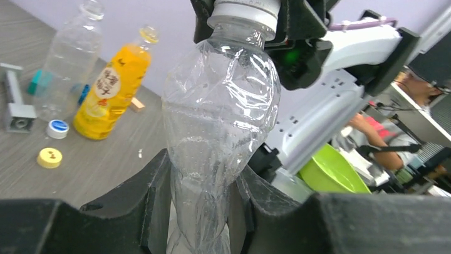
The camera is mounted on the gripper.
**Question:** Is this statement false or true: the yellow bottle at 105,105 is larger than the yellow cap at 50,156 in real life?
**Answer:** true

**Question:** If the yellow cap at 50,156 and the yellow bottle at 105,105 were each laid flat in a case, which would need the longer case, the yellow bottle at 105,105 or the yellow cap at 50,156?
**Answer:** the yellow bottle

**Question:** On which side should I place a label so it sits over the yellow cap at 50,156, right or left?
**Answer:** left

